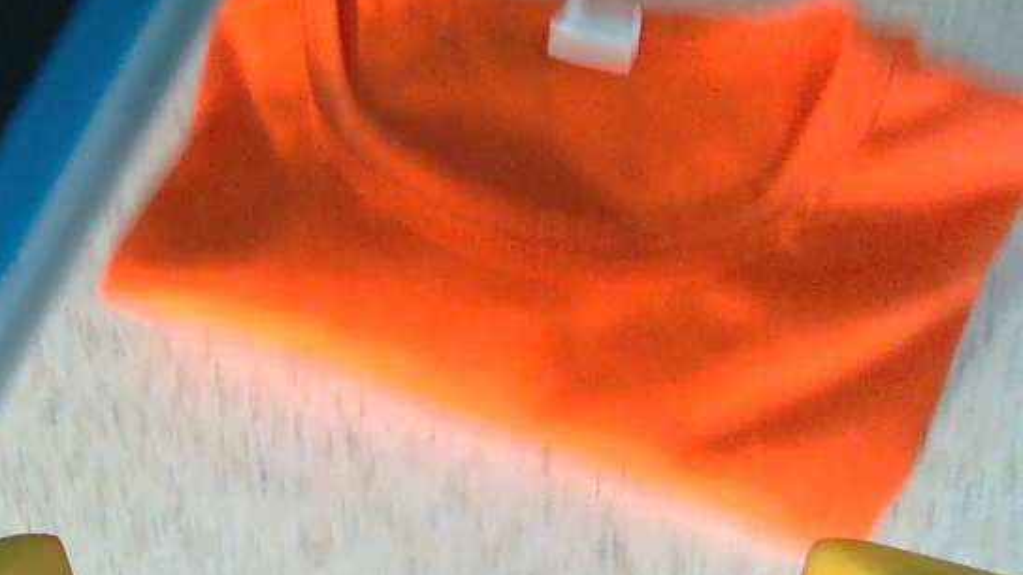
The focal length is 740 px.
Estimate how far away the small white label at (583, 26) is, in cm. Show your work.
True size ≈ 2.8 cm
Edges: (553, 19), (639, 40)
Size in pixels = √((639 - 553)² + (40 - 19)²) = 89 px
Depth = focal length × true size / size in pixels = 740 × 2.8 / 89 = 23.3 cm
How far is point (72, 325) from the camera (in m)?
0.27
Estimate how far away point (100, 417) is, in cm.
25.9
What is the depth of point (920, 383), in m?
0.19
